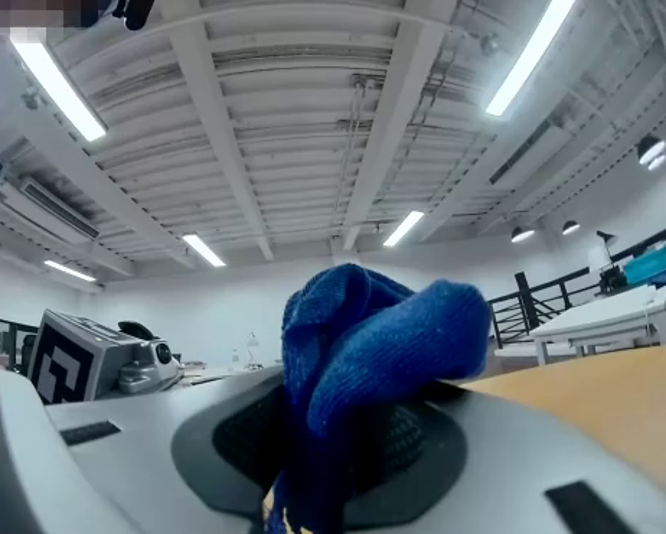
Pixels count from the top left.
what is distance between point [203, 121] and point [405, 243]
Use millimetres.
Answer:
Around 3896 millimetres, point to point.
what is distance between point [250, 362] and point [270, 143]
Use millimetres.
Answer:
Around 2259 millimetres, point to point.
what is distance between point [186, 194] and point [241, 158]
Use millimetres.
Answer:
Around 1023 millimetres, point to point.
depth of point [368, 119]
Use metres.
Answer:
Around 1.854 metres.
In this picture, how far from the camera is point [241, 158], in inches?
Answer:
Approximately 76.5 inches.
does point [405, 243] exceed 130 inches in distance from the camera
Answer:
yes
